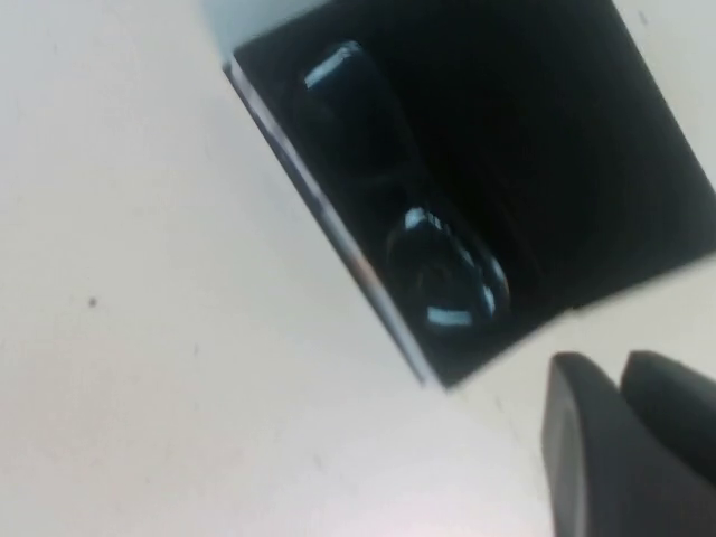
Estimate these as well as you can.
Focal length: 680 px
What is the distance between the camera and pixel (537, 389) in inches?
12.9 in
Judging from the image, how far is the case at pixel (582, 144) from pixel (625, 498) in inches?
8.7 in
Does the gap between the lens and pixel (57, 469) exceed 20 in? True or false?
False
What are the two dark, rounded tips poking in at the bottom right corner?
The gripper's fingers
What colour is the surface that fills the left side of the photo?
Off-white
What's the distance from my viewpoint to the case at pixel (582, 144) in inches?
10.6 in
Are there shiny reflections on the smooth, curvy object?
Yes, the curvy object has bright reflections on it.
